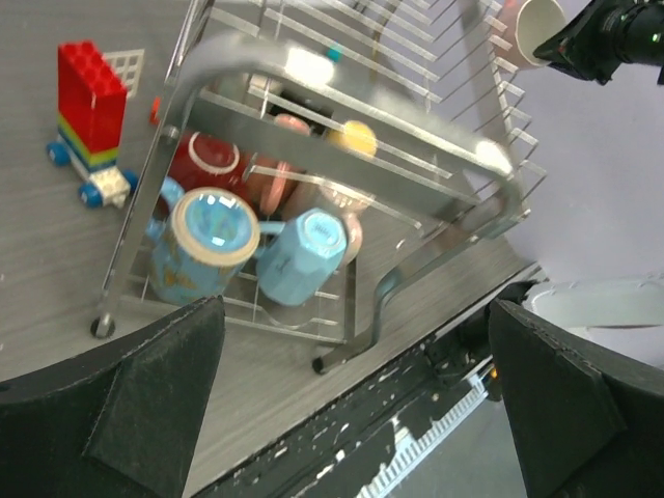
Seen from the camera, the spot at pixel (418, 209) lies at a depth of 0.293 m.
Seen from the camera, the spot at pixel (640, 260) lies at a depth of 0.776 m.
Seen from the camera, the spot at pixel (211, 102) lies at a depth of 0.225 m.
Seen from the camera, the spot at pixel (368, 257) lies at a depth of 0.720 m.
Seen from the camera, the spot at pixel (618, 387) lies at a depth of 0.072 m.
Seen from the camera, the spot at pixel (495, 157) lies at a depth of 0.232 m.
